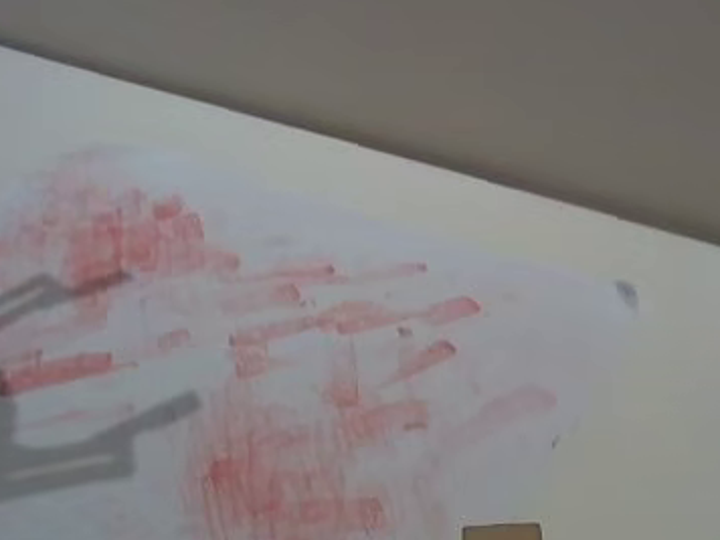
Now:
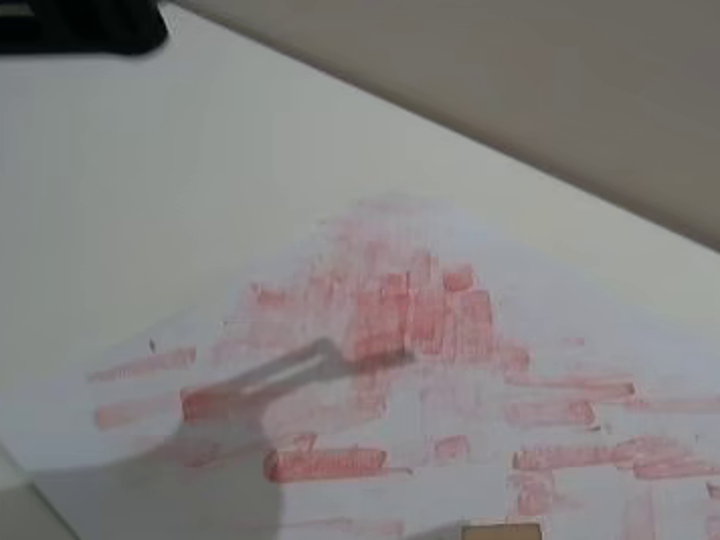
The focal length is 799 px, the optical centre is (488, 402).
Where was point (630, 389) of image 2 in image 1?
[330, 270]
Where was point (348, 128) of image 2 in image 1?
[45, 95]
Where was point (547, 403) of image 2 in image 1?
[256, 291]
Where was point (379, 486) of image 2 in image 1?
[108, 380]
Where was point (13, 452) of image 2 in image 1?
out of view
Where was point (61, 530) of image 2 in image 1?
out of view
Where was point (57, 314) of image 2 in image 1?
out of view
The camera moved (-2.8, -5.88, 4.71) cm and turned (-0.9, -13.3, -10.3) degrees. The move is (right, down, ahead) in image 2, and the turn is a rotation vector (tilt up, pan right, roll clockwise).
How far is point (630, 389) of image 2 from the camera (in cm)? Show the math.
In image 1: (330, 270)
Lens distortion: small
With the camera's turn undone = (330, 270) rotated by (0.9, 13.3, 10.3) degrees = (543, 250)
Shift in y = 250 − 389 = -139 px
Pixels from centre = 250 − 402 = -152 px
Depth = (focal length × move down − pixels from centre × move ahead) ÷ shift = (799 × (-5.88) − (-152) × 4.71) ÷ (-139) = (-4698.12 − (-715.92)) ÷ (-139) = -3982.2 ÷ (-139) = 28.6 cm
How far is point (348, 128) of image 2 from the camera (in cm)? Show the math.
In image 1: (45, 95)
Lens distortion: small
With the camera's turn undone = (45, 95) rotated by (0.9, 13.3, 10.3) degrees = (316, 54)
Shift in y = 54 − 128 = -74 px
Pixels from centre = 54 − 402 = -348 px
Depth = (focal length × move down − pixels from centre × move ahead) ÷ shift = (799 × (-5.88) − (-348) × 4.71) ÷ (-74) = (-4698.12 − (-1639.08)) ÷ (-74) = -3059.04 ÷ (-74) = 41.3 cm
